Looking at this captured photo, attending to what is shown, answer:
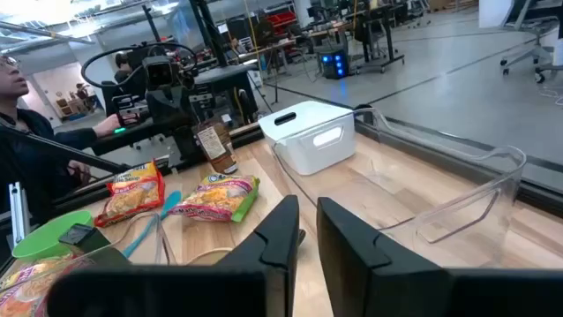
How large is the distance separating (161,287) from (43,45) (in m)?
5.623

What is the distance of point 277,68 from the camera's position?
19.004 feet

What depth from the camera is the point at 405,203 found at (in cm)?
38.5

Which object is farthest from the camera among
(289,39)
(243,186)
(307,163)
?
(289,39)

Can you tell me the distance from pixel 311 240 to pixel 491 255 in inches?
7.51

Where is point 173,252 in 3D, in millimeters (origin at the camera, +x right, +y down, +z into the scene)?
(-162, 141, 427)

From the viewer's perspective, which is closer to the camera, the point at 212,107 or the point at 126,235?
the point at 126,235

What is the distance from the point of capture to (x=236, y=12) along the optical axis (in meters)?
5.140

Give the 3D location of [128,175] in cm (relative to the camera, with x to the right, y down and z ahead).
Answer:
(-32.6, 3.6, 60.7)

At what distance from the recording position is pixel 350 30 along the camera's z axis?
512.1 centimetres

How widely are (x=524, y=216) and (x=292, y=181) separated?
12.83 inches

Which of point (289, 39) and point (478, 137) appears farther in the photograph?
point (289, 39)

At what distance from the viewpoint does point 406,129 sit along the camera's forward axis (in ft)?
8.768

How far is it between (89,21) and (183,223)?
5035mm

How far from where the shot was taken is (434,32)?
5338 millimetres

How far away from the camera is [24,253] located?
46.8 cm

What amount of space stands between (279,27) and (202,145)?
5.326 metres

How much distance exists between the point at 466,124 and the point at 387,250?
2.852 m

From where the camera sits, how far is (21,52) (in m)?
4.100

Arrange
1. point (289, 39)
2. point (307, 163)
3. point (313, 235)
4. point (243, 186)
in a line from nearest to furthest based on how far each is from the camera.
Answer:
point (313, 235) < point (243, 186) < point (307, 163) < point (289, 39)

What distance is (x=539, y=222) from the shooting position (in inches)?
11.89

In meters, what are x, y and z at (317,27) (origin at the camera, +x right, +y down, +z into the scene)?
(0.645, -2.361, 5.181)
